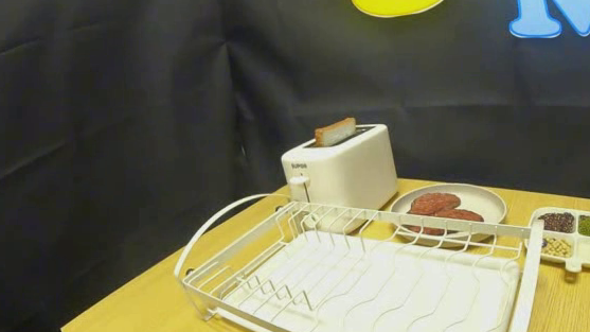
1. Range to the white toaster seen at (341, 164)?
About 21.1 inches from the camera.
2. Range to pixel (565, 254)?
About 13.3 inches from the camera.
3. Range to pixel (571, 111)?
About 21.4 inches from the camera.
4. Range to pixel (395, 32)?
About 29.4 inches from the camera.
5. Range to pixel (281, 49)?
About 36.8 inches from the camera.
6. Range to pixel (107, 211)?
About 31.7 inches from the camera.
